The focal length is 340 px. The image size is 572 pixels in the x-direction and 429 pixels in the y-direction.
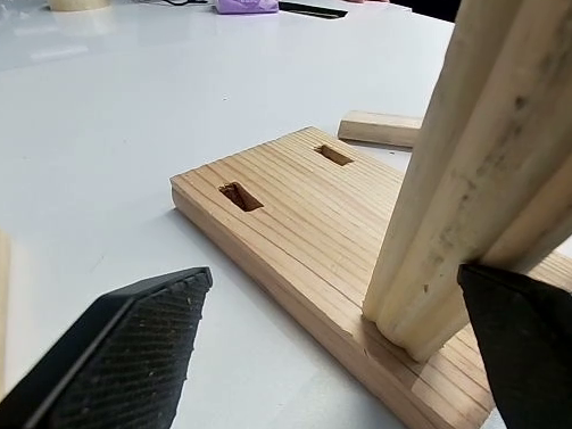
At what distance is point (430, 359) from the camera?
0.137m

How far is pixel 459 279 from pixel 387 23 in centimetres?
75.7

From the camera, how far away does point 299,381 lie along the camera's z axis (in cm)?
15.5

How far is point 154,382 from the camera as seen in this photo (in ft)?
0.232

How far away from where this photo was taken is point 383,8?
82.6 cm

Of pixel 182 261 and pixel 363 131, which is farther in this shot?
pixel 363 131

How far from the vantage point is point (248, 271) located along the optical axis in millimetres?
207

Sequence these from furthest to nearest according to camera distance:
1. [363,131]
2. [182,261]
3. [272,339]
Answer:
1. [363,131]
2. [182,261]
3. [272,339]

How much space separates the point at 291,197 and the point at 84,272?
131 mm

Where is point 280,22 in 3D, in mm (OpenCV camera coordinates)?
(-7, -363, 710)

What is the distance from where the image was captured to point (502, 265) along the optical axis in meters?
0.086

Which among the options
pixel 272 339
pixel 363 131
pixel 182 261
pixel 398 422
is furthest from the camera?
pixel 363 131

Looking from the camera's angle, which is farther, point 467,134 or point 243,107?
point 243,107

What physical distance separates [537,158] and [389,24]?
0.750 metres

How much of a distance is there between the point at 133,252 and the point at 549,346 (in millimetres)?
224

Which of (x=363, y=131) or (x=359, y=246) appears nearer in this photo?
(x=359, y=246)

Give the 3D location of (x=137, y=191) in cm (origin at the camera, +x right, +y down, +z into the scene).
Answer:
(-11.2, -1.6, 28.1)

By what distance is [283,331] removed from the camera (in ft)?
0.578

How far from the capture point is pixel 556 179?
6.8cm

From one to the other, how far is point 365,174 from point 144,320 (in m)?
0.213

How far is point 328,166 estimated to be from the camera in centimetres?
26.6

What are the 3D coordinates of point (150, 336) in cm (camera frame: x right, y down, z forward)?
(-2.7, 2.5, 7.1)

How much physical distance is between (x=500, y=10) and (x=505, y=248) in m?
0.053
